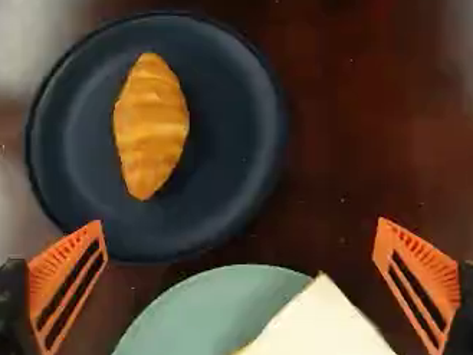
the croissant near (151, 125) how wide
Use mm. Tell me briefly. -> The croissant near (151, 125) has a width of 68 mm.
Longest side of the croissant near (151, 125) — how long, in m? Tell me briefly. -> Measured along its longest side, the croissant near (151, 125) is about 0.137 m.
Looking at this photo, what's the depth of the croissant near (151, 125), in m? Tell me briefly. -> From where the picture was taken, the croissant near (151, 125) is about 0.301 m away.
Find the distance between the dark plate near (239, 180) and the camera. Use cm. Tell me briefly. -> Relative to the camera, the dark plate near (239, 180) sits at a depth of 32.6 cm.
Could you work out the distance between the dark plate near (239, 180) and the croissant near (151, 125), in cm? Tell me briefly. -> As the crow flies, the dark plate near (239, 180) to the croissant near (151, 125) is 9.5 cm.
